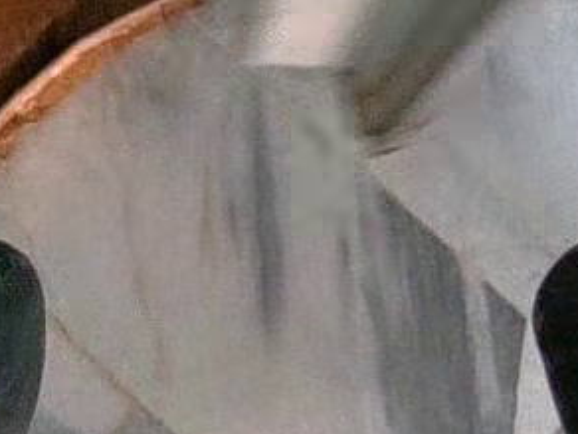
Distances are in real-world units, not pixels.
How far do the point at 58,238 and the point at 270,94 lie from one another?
24.5 centimetres

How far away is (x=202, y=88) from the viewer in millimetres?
772

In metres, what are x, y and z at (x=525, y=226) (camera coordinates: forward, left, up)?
(0.810, -0.230, -0.011)

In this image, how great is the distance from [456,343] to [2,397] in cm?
71.0

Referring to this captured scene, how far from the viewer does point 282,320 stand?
732 mm

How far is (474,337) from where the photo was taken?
2.516 feet

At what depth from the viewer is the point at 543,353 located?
103mm

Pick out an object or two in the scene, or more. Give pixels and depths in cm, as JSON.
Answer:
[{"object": "marble floor", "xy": [327, 288], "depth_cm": 74.9}]

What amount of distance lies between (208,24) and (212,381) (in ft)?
1.123

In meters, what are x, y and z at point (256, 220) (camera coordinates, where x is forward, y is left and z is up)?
(0.751, 0.031, -0.004)

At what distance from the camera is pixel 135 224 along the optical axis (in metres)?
0.726

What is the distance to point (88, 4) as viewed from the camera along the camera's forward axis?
2.446 feet

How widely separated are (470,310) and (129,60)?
0.399m

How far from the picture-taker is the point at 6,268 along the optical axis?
3.58 inches

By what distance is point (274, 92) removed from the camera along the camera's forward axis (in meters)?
0.787
